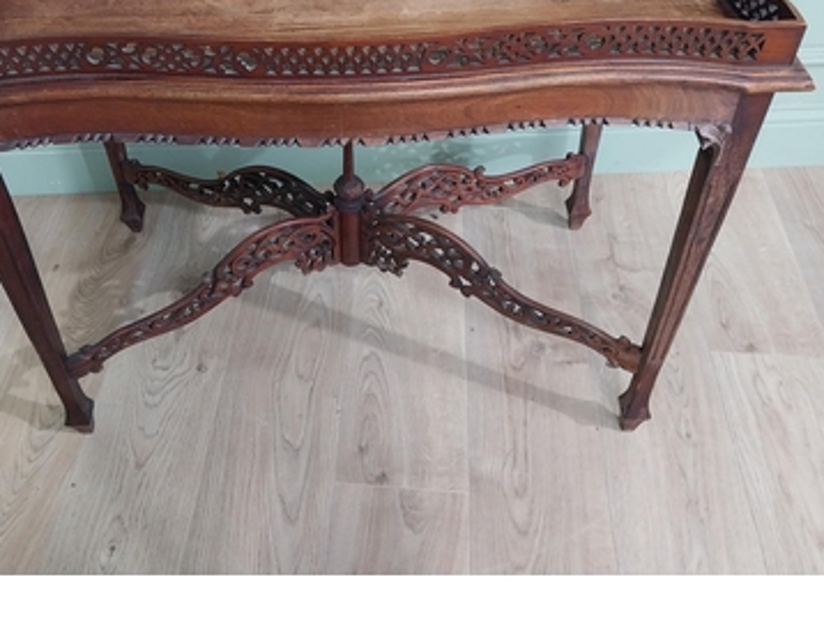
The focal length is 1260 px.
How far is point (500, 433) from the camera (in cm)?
155.3
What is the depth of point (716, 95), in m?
1.206
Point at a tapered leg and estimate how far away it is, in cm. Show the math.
Pixel: (693, 242)
Edges: (624, 426), (749, 97)
Size in pixels = sqrt((749 - 624)^2 + (426 - 97)^2) = 352 px
Physical size ≈ 36.4 cm
Depth = focal length * physical size / size in pixels = 1260 * 36.4 / 352 = 130.3 cm
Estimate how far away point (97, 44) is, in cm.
118.3
